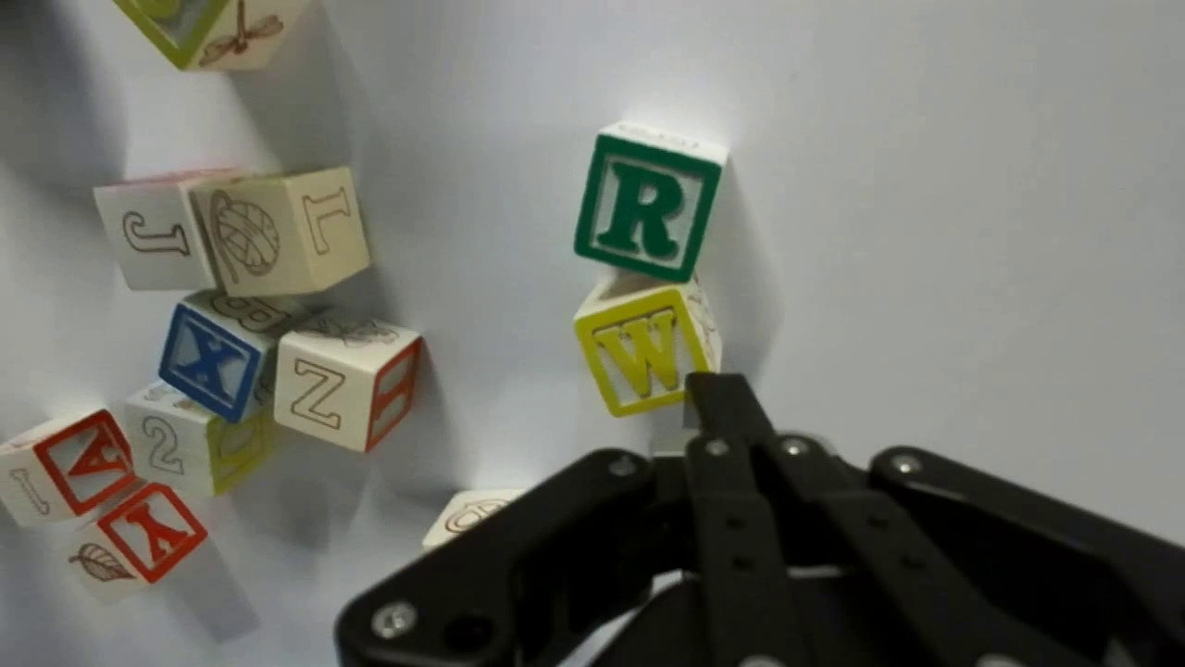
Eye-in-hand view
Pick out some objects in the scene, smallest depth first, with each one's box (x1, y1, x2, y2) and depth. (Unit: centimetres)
wooden alphabet block: [575, 122, 728, 283]; 16.0 cm
wooden alphabet block: [574, 273, 722, 417]; 17.3 cm
wooden alphabet block: [194, 167, 370, 296]; 18.7 cm
wooden alphabet block: [94, 170, 228, 290]; 19.6 cm
wooden alphabet block: [275, 309, 422, 451]; 19.7 cm
wooden alphabet block: [159, 292, 307, 423]; 20.4 cm
wooden alphabet block: [122, 381, 275, 497]; 22.3 cm
wooden alphabet block: [0, 409, 135, 526]; 24.7 cm
wooden alphabet block: [60, 483, 207, 603]; 25.8 cm

